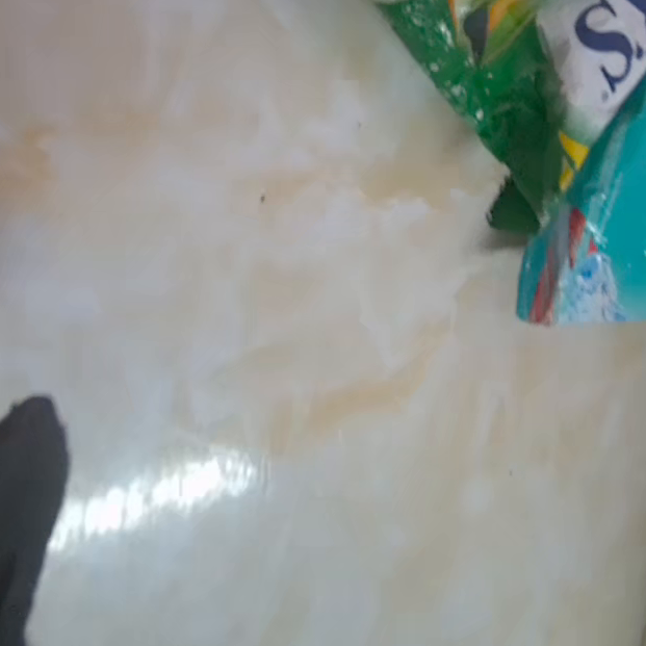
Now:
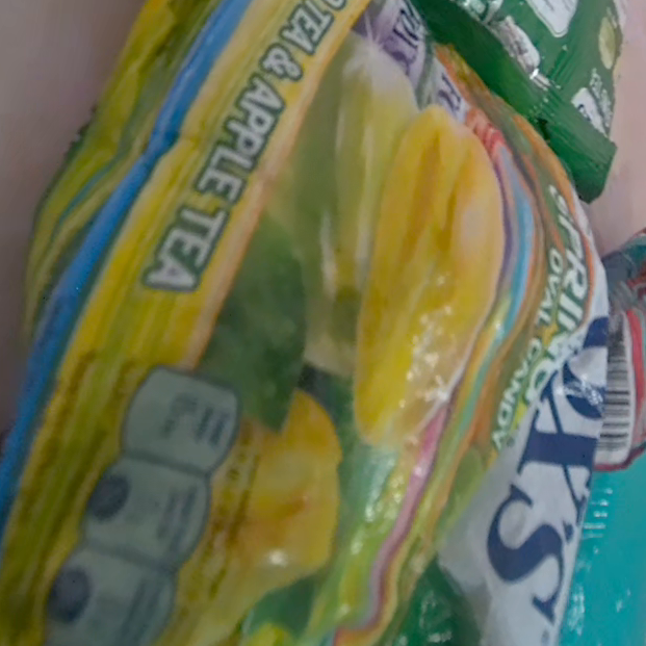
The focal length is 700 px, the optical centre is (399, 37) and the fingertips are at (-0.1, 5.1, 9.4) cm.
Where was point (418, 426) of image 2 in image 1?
out of view
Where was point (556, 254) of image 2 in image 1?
out of view
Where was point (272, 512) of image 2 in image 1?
out of view
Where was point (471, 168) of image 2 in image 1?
out of view
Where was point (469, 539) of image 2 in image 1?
[563, 14]
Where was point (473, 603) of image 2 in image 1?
[556, 54]
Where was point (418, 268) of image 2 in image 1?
out of view
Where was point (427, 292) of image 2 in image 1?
out of view
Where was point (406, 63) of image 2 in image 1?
out of view
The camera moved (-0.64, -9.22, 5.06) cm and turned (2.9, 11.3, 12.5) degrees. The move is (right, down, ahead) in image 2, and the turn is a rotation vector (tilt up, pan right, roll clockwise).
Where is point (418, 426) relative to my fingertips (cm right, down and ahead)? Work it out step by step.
Match in image 1: out of view, so can't triangulate
Estimated depth ≈ 9.4 cm
Right of the camera ≈ 0.3 cm
Down from the camera ≈ 4.9 cm
Offset = (right, down, depth) − fingertips = (0.3, 4.9, 9.4) − (-0.1, 5.1, 9.4) = (0.4, -0.2, 0.0) cm
Between the fingers? yes
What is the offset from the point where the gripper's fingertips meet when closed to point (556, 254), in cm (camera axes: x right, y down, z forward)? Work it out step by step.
Match in image 1: out of view, so can't triangulate
Estimated depth ≈ 13.8 cm
Right of the camera ≈ 3.1 cm
Down from the camera ≈ 4.0 cm
Offset = (right, down, depth) − fingertips = (3.1, 4.0, 13.8) − (-0.1, 5.1, 9.4) = (3.2, -1.1, 4.4) cm
Between the fingers? no
